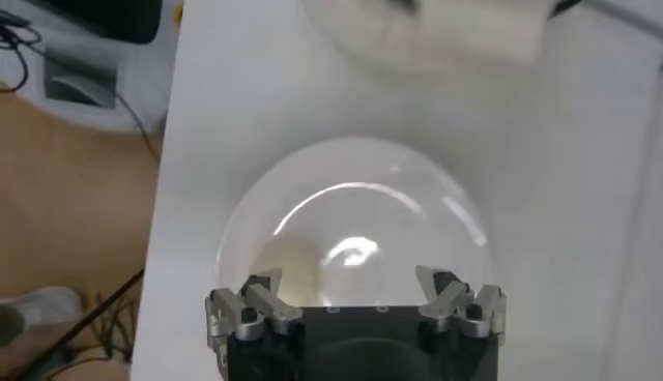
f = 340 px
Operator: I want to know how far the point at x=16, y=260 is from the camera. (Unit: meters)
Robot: 1.034 m
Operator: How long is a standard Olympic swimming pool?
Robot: A standard Olympic swimming pool is 50 metres long.
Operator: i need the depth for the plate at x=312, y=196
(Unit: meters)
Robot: 0.384 m
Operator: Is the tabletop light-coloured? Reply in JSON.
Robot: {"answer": "yes"}
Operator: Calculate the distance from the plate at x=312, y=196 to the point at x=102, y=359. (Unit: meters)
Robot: 1.144 m
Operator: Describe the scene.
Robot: A black gripper with two metal fingers is held over a pale table, where a round, shiny, whitish dish or cover sits. A blurry white object is at the top of the view. On the left, beyond the table's edge, there are dark cables and a brownish floor.
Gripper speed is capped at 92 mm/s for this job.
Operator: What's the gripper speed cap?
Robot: 92 mm/s
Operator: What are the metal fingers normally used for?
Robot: They are used for grasping and holding objects.
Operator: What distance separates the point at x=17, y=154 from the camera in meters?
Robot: 1.017 m
